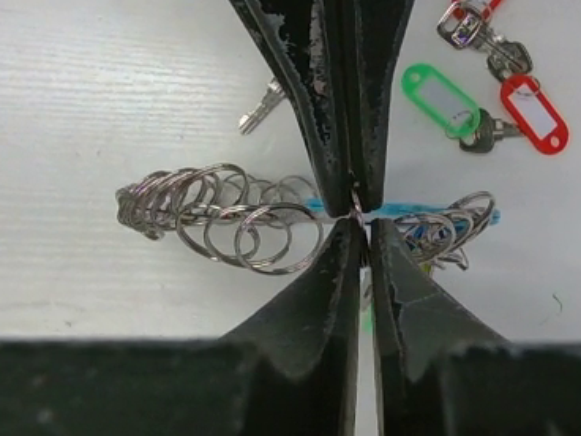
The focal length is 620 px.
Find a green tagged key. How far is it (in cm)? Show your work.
Location: (428, 87)
Opposite edges: (408, 68), (474, 131)
Apparent size = √((474 − 408)² + (131 − 68)²) = 91 px
Physical size ≈ 4.9 cm
Depth = focal length × physical size / apparent size = 620 × 4.9 / 91 = 33.4 cm
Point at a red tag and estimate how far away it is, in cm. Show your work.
Location: (523, 98)
Opposite edges: (510, 76), (558, 150)
Apparent size = √((558 − 510)² + (150 − 76)²) = 88 px
Physical size ≈ 4.8 cm
Depth = focal length × physical size / apparent size = 620 × 4.8 / 88 = 33.8 cm
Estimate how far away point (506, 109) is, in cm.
33.4
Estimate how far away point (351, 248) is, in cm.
12.0
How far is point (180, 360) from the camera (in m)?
0.03
